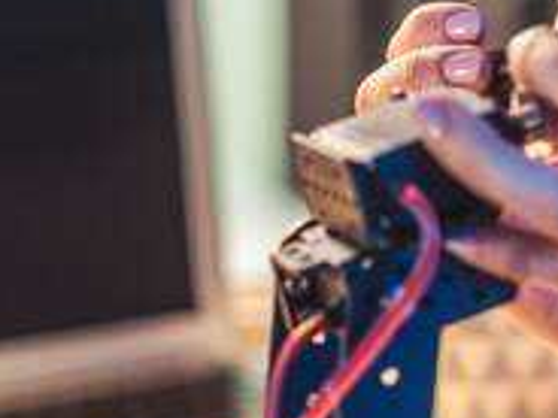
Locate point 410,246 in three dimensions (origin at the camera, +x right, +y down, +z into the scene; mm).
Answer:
(28, 8, 582)

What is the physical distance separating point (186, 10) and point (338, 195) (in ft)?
2.47

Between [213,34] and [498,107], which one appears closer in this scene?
[498,107]

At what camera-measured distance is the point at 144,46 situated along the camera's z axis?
1.32 metres

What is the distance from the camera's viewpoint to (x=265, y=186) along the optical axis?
5.45 feet

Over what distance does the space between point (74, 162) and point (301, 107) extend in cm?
30

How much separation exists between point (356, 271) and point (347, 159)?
0.03 m

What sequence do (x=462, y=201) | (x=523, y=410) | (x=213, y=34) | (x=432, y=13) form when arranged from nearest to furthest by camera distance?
(x=462, y=201) < (x=432, y=13) < (x=523, y=410) < (x=213, y=34)

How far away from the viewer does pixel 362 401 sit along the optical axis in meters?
0.62

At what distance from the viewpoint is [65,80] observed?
131cm

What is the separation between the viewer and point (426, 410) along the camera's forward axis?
63 centimetres

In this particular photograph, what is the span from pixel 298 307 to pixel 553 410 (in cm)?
53

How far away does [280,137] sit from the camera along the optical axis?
163 cm

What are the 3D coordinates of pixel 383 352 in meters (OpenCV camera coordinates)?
(0.02, 0.03, 0.61)

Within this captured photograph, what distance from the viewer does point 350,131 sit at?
0.59 metres

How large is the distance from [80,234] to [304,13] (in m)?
0.30

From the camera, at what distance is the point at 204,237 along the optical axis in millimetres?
1340

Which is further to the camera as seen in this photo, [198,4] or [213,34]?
[213,34]

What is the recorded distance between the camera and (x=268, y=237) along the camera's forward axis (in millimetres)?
1577

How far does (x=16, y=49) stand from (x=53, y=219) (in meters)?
0.08

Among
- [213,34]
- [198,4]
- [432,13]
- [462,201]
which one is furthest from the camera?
[213,34]

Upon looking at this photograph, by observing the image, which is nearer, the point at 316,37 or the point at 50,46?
the point at 50,46

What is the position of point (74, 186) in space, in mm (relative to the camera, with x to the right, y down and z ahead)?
(-95, -11, 1316)
